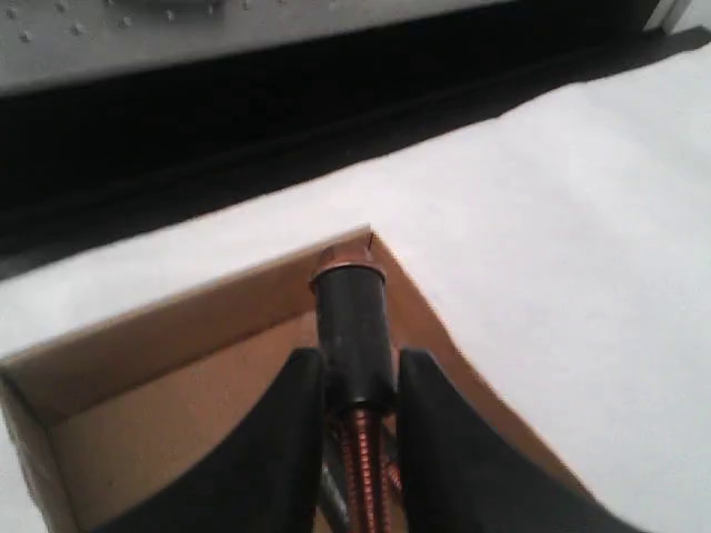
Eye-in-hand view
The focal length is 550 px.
For the spot at pixel column 79, row 466 and the spot at pixel column 234, row 21, whose distance to the camera is larger?
Comparing how far the spot at pixel column 79, row 466 and the spot at pixel column 234, row 21 are from the camera, the farther is the spot at pixel column 234, row 21.

the depth at the spot at pixel column 646, row 451?
The estimated depth of the spot at pixel column 646, row 451 from the camera is 323mm.

Which one is more in the foreground, the spot at pixel column 122, row 57 or the spot at pixel column 384, row 369?
Of the spot at pixel column 122, row 57 and the spot at pixel column 384, row 369, the lower depth value goes to the spot at pixel column 384, row 369.

Distance of the spot at pixel column 682, row 506 from the lens?
The z-distance from the camera to the spot at pixel column 682, row 506 is 303mm.

Checking: how far is the spot at pixel column 384, row 369 from the spot at pixel column 682, row 506?
The straight-line distance between the spot at pixel column 384, row 369 and the spot at pixel column 682, row 506 is 281mm.

